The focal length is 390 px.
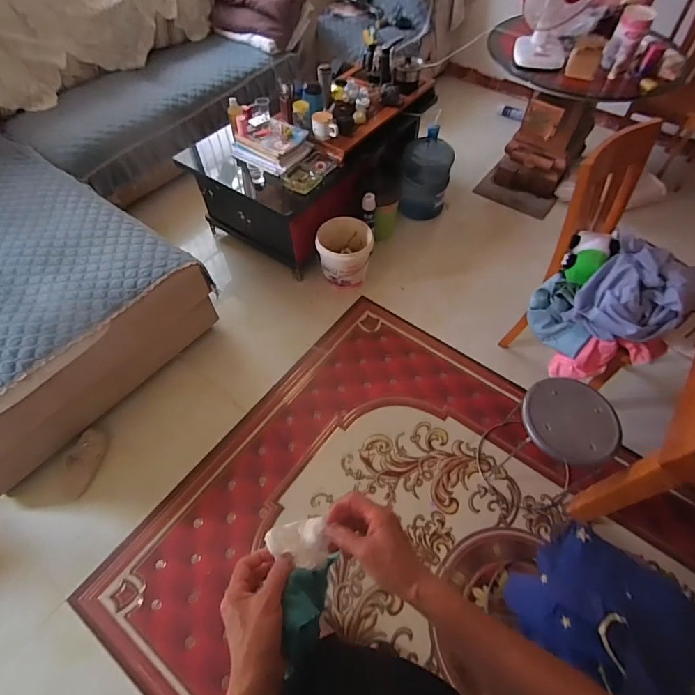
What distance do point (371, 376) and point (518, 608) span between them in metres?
0.97

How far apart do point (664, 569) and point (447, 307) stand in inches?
48.96

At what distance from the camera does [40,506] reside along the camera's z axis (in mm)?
1392

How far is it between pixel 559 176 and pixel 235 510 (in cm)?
243.2

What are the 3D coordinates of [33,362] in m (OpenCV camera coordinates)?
(-0.987, 0.049, 1.266)

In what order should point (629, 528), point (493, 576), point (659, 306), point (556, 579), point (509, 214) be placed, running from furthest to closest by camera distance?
point (509, 214), point (629, 528), point (493, 576), point (659, 306), point (556, 579)

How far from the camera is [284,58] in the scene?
7.796 feet

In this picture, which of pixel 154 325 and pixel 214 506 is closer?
pixel 214 506

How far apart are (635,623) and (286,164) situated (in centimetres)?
181.9

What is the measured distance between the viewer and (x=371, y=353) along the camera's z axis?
173.8cm

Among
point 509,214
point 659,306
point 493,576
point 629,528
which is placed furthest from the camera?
point 509,214

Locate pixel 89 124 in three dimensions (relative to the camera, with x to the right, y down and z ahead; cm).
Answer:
(-135.6, -117.5, 210.7)

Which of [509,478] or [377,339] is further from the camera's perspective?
[377,339]

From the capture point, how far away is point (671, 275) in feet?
3.70

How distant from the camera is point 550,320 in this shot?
1.32 metres

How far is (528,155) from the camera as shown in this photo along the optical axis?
220.5 centimetres

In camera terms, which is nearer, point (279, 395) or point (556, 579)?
point (556, 579)

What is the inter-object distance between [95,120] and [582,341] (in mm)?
2565

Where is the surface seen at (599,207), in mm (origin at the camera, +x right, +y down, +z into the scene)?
(855, -473, 1294)

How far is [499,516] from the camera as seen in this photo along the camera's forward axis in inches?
53.43

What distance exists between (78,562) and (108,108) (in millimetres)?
2228

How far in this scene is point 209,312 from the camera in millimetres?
1693

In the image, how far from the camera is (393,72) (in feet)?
6.46
